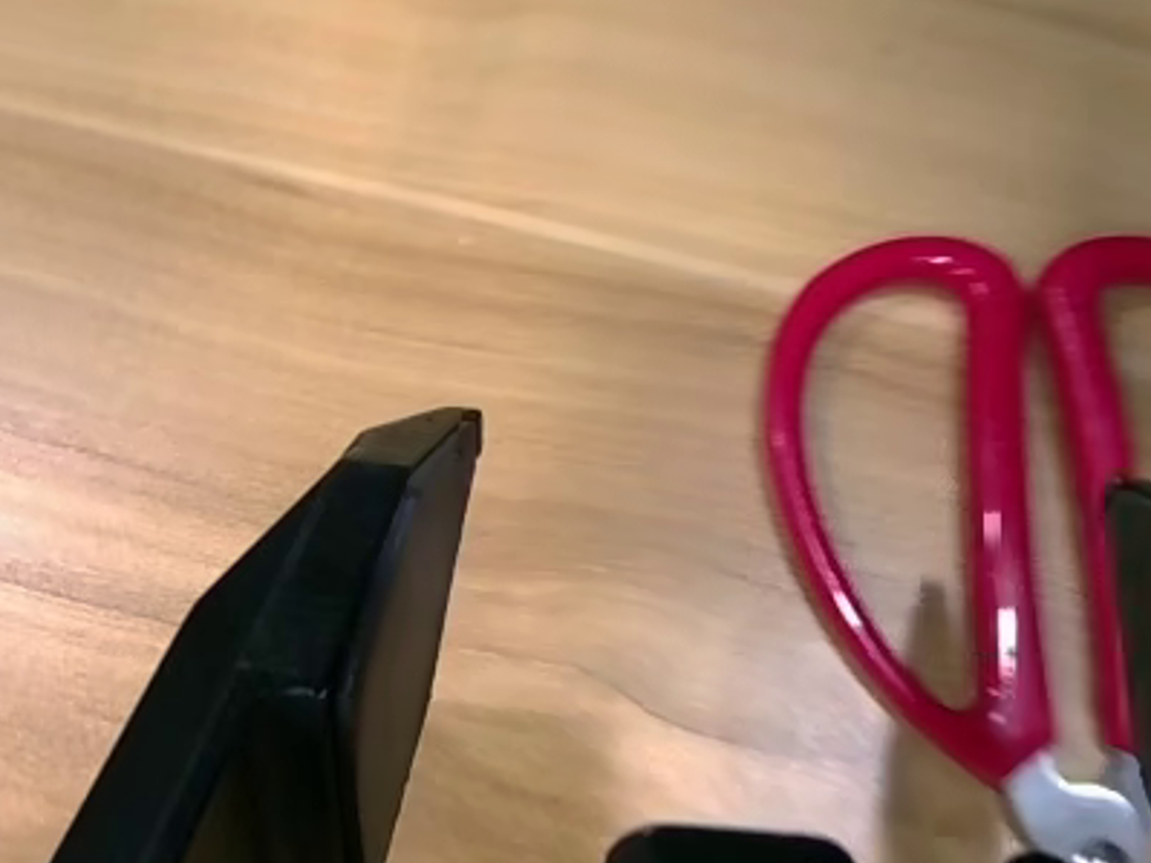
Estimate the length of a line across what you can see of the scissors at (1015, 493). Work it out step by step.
Actual size: about 7.9 cm
Edges: (901, 718), (1147, 237)
Size in pixels = sqrt((1147 - 901)^2 + (718 - 237)^2) = 540 px
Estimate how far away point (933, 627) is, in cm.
15.7
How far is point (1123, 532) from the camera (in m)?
0.118
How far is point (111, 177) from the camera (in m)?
0.181
